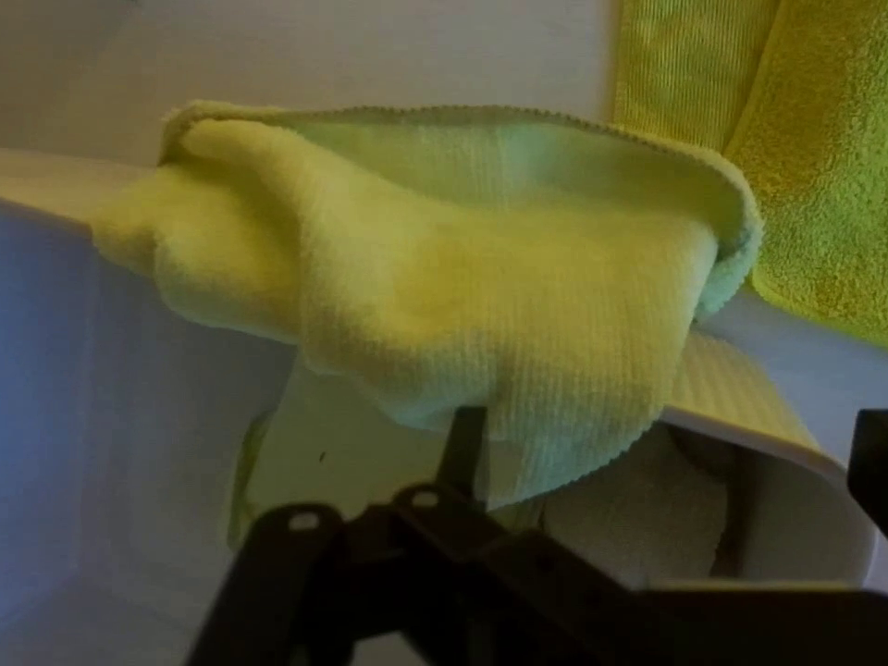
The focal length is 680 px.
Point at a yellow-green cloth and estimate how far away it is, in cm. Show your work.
Location: (486, 251)
Opposite edges: (228, 105), (677, 366)
Size in the image = sqrt((677 - 228)**2 + (366 - 105)**2) = 519 px
Real size ~ 14.9 cm
Distance = focal length * real size / size in the image = 680 * 14.9 / 519 = 19.5 cm
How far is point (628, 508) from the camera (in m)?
0.278
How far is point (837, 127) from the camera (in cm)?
27.2
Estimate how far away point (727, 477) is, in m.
0.276
